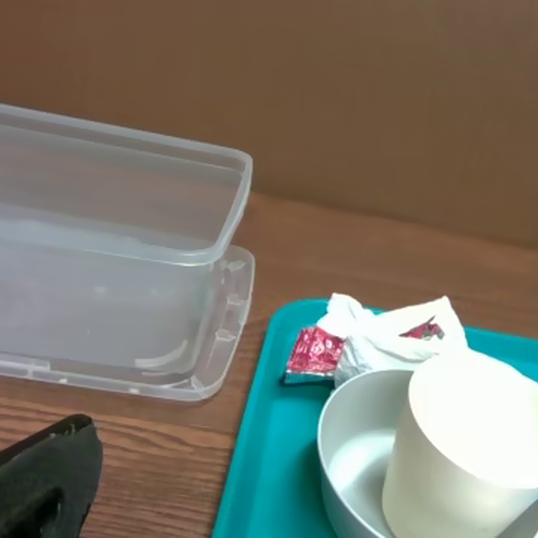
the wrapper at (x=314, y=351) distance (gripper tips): 23.4cm.
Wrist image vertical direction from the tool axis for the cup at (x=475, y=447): Down.
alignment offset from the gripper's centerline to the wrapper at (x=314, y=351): 1.3cm to the left; 12.2cm down.
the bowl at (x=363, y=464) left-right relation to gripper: Right.
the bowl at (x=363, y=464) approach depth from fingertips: 13.5cm.
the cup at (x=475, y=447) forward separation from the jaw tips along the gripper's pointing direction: 7.8cm.
